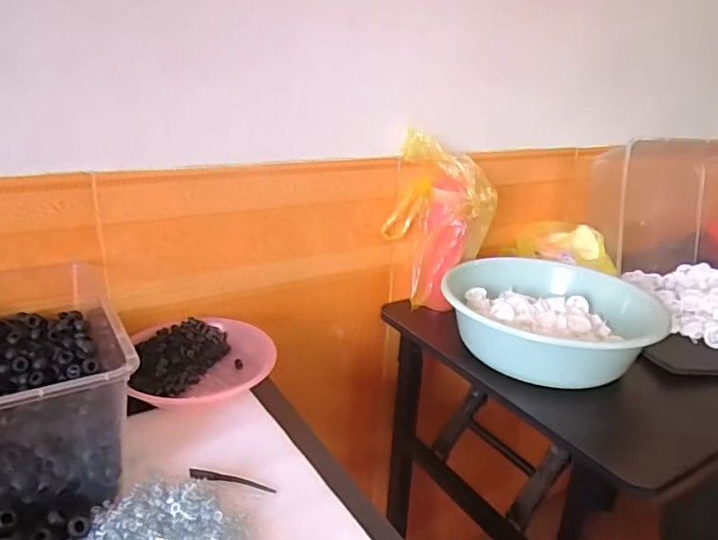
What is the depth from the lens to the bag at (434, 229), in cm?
85.0
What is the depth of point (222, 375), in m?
0.652
